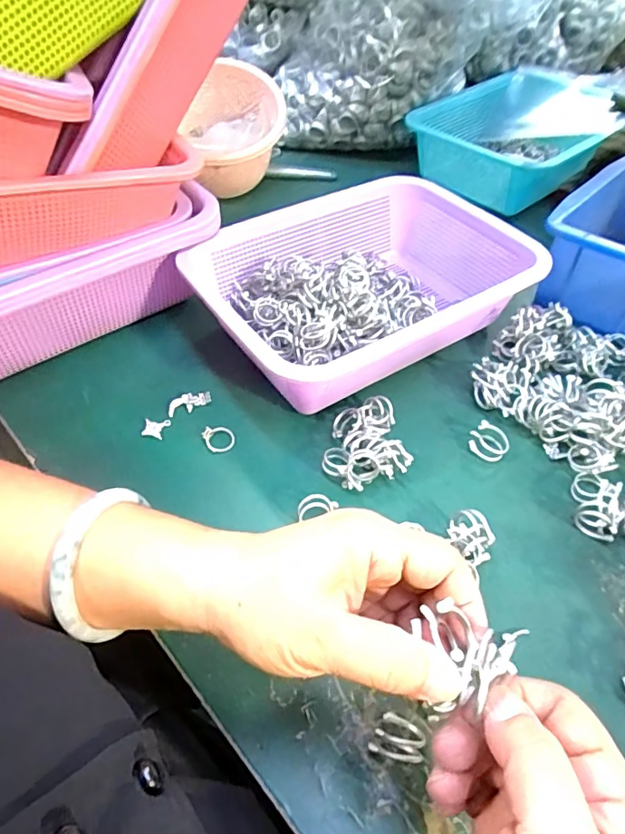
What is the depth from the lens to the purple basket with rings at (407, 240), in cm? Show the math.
Edge pixels: (241, 350), (504, 220)
Actual span across the line of sight ≈ 25.0 cm
Span in the image = √((504 - 241)² + (350 - 220)²) = 293 px
Focal length ≈ 530 px
Distance = focal length · actual span / span in the image = 530 · 25.0 / 293 = 45.2 cm
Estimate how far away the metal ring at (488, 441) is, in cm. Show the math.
Edge pixels: (471, 430), (503, 457)
Actual span across the line of sight ≈ 3.1 cm
Span in the image = √((503 - 471)² + (457 - 430)²) = 42 px
Distance = focal length · actual span / span in the image = 530 · 3.1 / 42 = 39.1 cm
